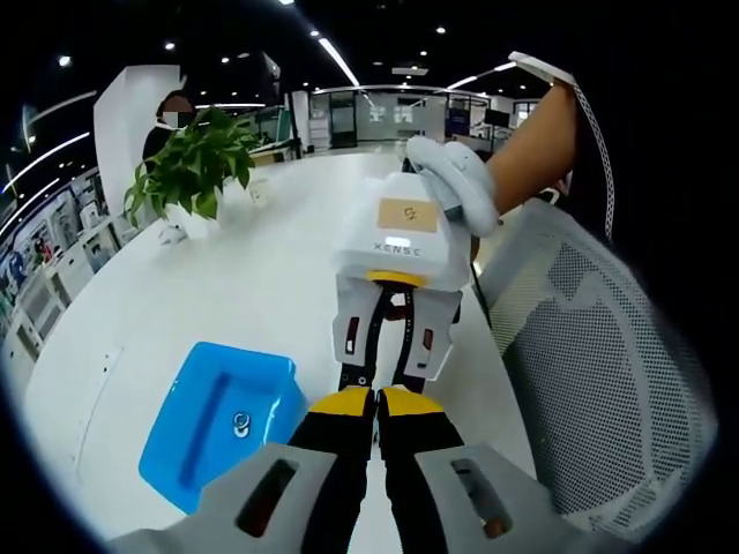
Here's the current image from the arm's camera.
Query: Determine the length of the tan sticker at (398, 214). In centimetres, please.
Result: About 2.6 cm
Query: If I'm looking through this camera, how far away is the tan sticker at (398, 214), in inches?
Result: About 4.2 in
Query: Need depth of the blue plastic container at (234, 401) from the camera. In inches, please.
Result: About 7.9 in
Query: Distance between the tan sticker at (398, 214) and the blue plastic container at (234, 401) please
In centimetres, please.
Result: About 24.1 cm
